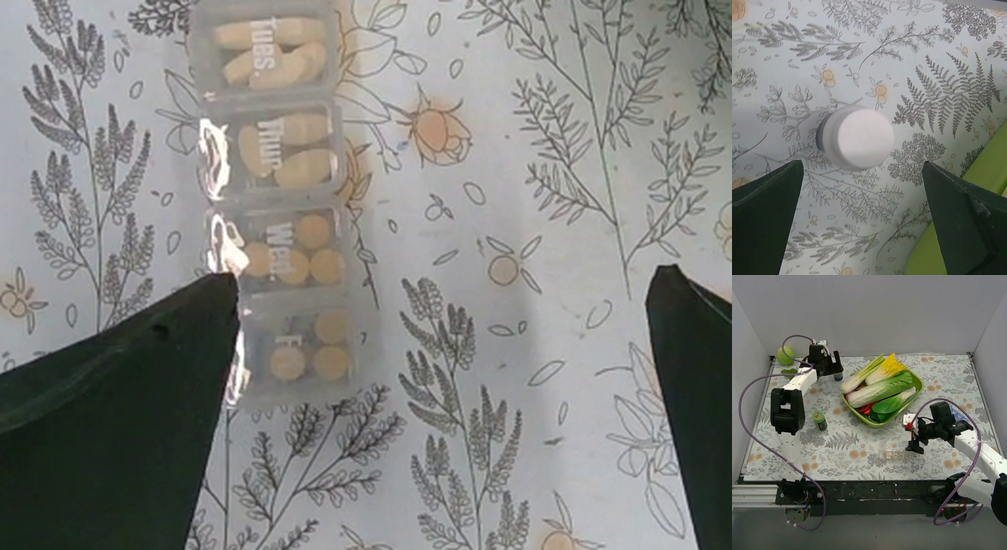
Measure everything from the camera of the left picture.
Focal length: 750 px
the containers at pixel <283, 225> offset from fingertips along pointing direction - 56 millimeters
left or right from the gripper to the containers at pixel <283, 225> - left
